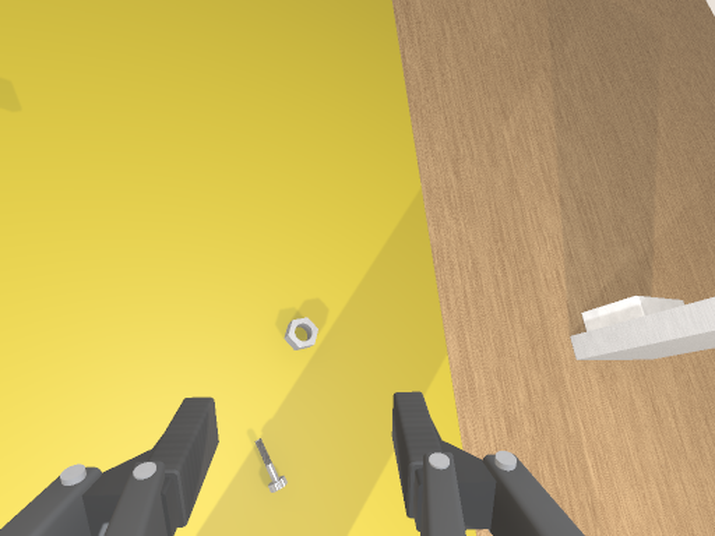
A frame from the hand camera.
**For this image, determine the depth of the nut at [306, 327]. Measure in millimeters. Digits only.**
394

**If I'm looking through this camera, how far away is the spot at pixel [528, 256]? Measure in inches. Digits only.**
63.2

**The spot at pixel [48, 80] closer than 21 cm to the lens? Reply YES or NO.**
NO.

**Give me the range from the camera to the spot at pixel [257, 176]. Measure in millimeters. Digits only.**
440

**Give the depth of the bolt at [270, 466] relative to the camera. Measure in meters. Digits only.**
0.335

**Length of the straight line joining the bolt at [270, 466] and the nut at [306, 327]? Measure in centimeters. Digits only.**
12.0

